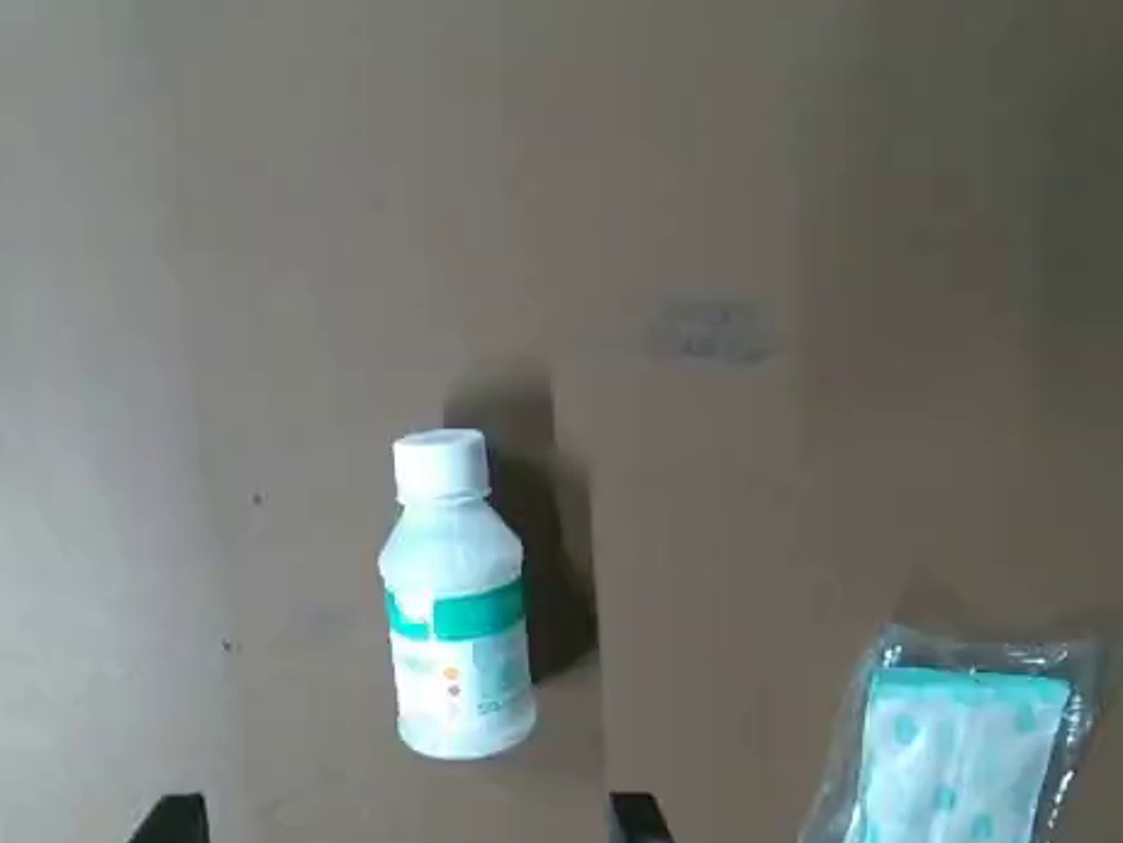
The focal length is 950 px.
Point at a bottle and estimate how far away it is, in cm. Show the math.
Position in the image: (449, 561)
Endpoints: (440, 429), (466, 760)
Size in pixels = √((466 − 440)² + (760 − 429)²) = 332 px
True size ≈ 10.3 cm
Distance = focal length × true size / size in pixels = 950 × 10.3 / 332 = 29.5 cm
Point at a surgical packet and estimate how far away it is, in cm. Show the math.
Position in the image: (958, 744)
Endpoints: (834, 735), (1062, 808)
Size in pixels = √((1062 − 834)² + (808 − 735)²) = 239 px
True size ≈ 8.5 cm
Distance = focal length × true size / size in pixels = 950 × 8.5 / 239 = 33.8 cm
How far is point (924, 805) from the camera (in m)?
0.334
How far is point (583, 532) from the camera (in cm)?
32.3
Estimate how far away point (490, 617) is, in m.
0.288
